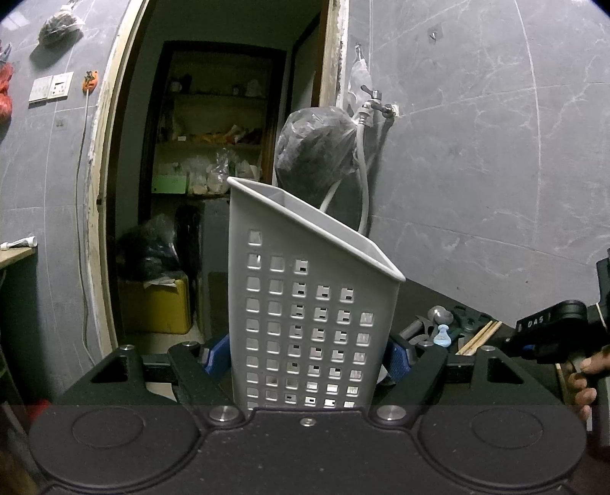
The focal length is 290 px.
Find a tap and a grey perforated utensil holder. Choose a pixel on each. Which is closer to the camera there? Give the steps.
Tap: at (376, 103), depth ≈ 70.9 cm
Grey perforated utensil holder: at (305, 305), depth ≈ 11.4 cm
Compare the depths: 11.4 < 70.9
Closer to the camera: grey perforated utensil holder
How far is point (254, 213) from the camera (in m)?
0.108
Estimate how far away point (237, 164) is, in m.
1.944
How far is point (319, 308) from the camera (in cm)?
11.4
